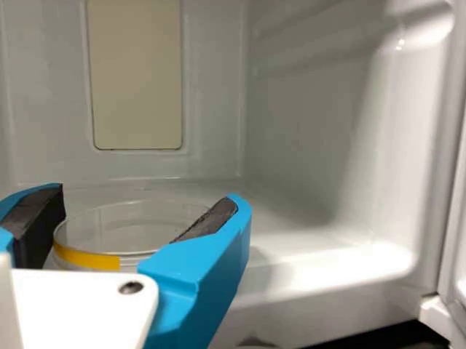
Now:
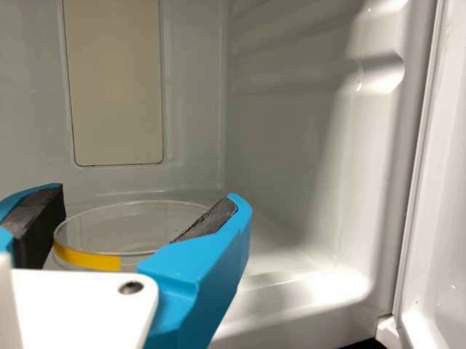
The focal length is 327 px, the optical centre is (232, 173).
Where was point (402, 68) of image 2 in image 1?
[451, 15]
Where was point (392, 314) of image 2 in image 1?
[437, 293]
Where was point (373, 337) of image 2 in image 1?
[416, 317]
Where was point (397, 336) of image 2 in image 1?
[446, 314]
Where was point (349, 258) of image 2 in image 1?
[388, 233]
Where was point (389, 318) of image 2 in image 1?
[435, 298]
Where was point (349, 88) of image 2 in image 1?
[388, 48]
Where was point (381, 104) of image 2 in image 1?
[427, 57]
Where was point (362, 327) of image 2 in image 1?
[403, 307]
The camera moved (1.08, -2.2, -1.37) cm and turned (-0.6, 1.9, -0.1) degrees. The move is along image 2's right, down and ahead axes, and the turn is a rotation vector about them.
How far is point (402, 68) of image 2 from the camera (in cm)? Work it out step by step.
Same point in image 1: (451, 15)
Lens distortion: small
Corrected for the turn = (451, 15) rotated by (0.6, -1.9, 0.1) degrees = (437, 15)
Disparity in y = 15 − 68 = -53 px
Pixels from centre = 15 − 173 = -158 px
Depth = (focal length × move down − pixels from centre × move ahead) / disparity = (327 × (-2.2) − (-158) × (-1.37)) / (-53) = (-719.4 − 216.46) / (-53) = -935.86 / (-53) = 17.7 cm
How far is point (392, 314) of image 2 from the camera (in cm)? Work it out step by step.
Same point in image 1: (437, 293)
Lens distortion: small
Corrected for the turn = (437, 293) rotated by (0.6, -1.9, 0.1) degrees = (421, 287)
Disparity in x = 421 − 392 = 29 px
Pixels from centre = 421 − 232 = 189 px
Depth = (focal length × move right − pixels from centre × move ahead) / disparity = (327 × 1.08 − 189 × (-1.37)) / 29 = (353.16 − (-258.93)) / 29 = 612.09 / 29 = 21.1 cm
